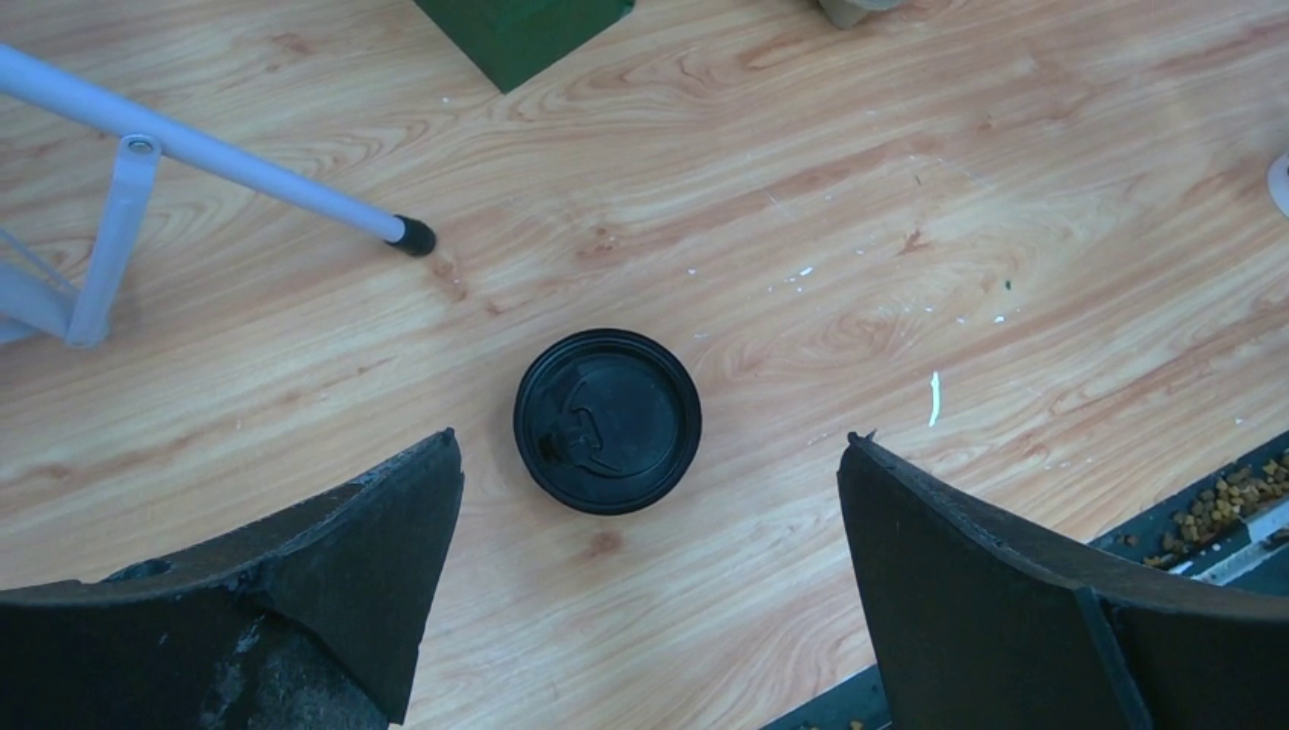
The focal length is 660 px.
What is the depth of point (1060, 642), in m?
0.07
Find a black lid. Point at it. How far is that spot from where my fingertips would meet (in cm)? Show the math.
Where the fingertips would meet: at (649, 448), depth ≈ 14.9 cm
Black lid: at (605, 403), depth ≈ 33.9 cm
Forward = object depth - fingertip depth = 33.9 - 14.9 = 19.0 cm
Right of the fingertips ≈ -2.5 cm
Down from the fingertips ≈ -0.1 cm
Total distance = sqrt(forward^2 + right^2 + down^2) = sqrt(19.0^2 + (-2.5)^2 + (-0.1)^2) = 19.2 cm
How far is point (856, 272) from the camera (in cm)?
40.2
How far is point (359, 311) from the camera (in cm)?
35.8
